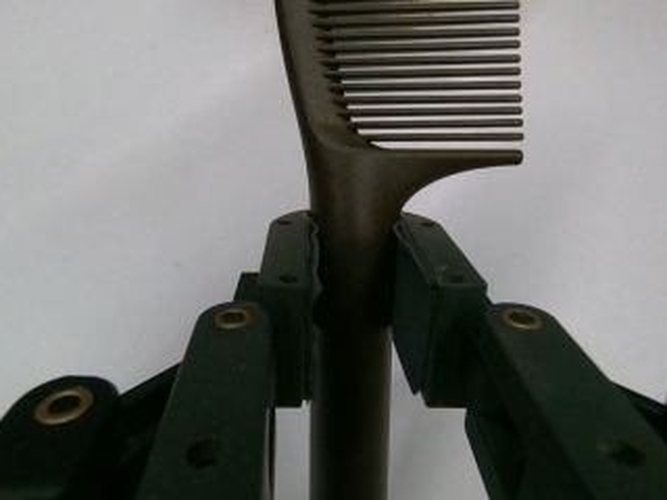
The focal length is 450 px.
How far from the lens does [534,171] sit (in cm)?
21.3

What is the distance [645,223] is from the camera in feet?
0.662

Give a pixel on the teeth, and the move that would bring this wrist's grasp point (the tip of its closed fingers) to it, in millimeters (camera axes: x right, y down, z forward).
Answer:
[426, 71], offset (14, -46, -15)

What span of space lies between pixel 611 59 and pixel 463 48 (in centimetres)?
21.2

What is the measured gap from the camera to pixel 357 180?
95mm

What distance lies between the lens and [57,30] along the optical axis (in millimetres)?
248

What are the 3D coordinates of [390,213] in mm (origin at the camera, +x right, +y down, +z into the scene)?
(12, -8, 99)

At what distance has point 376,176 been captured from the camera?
9.6cm

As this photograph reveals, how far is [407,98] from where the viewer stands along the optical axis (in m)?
0.099

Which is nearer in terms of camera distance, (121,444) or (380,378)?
(121,444)

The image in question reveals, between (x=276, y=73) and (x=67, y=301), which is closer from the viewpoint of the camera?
(x=67, y=301)

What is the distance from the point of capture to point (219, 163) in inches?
8.16

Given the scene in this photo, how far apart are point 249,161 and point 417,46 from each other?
4.92 inches

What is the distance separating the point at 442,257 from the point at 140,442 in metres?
0.060

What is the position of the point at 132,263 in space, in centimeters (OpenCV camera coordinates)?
(-8.2, 0.5, 18.1)

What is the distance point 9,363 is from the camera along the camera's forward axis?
15.9 centimetres

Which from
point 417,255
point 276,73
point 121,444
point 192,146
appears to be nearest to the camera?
point 121,444

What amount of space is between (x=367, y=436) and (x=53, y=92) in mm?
231
